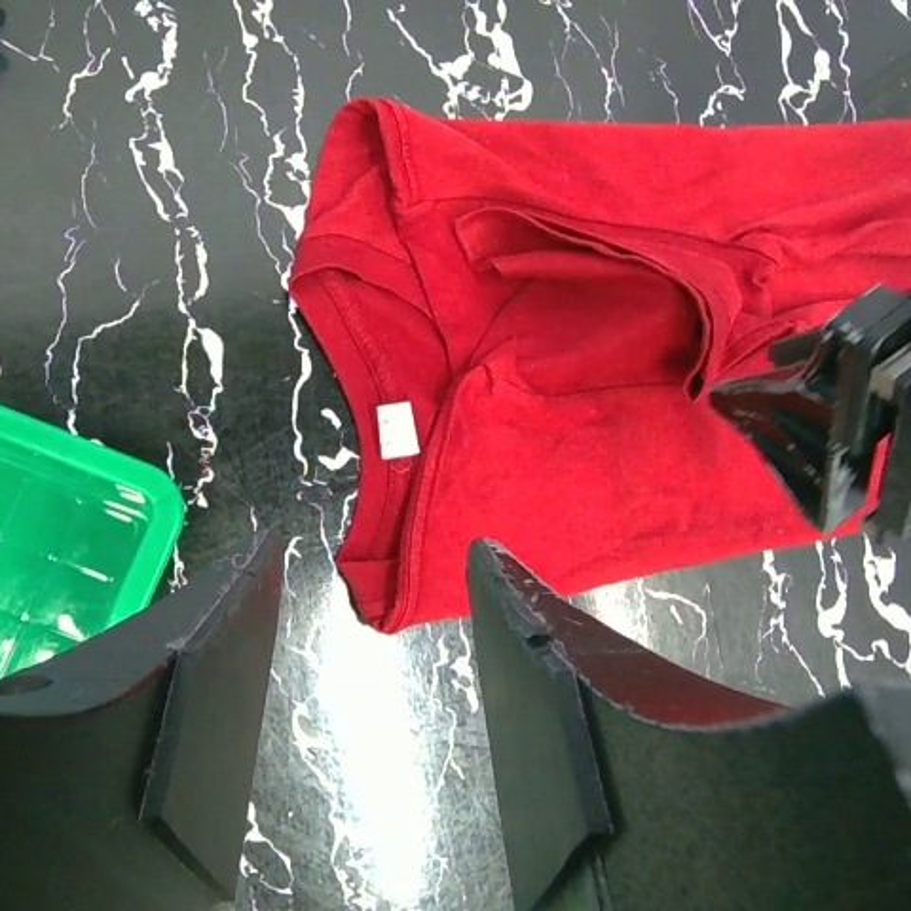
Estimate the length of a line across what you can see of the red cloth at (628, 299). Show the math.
Actual span ≈ 25.2 cm
Endpoints: (617, 579), (635, 126)
Apparent span = √((635 - 617)² + (579 - 126)²) = 453 px
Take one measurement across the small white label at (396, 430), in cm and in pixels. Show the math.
Actual span ≈ 2.5 cm
Endpoints: (392, 403), (400, 455)
Apparent span = √((400 - 392)² + (455 - 403)²) = 53 px
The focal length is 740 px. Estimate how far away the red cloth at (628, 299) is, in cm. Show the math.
Depth = focal length · actual span / apparent span = 740 · 25.2 / 453 = 41.2 cm
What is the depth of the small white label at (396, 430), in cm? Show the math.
Depth = focal length · actual span / apparent span = 740 · 2.5 / 53 = 34.9 cm
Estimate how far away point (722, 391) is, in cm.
31.0
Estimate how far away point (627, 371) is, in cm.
38.3
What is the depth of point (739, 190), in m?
0.43
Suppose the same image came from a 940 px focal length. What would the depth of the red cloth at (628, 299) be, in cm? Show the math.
Depth = focal length · actual span / apparent span = 940 · 25.2 / 453 = 52.3 cm
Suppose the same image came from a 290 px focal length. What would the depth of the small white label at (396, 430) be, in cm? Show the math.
Depth = focal length · actual span / apparent span = 290 · 2.5 / 53 = 13.7 cm
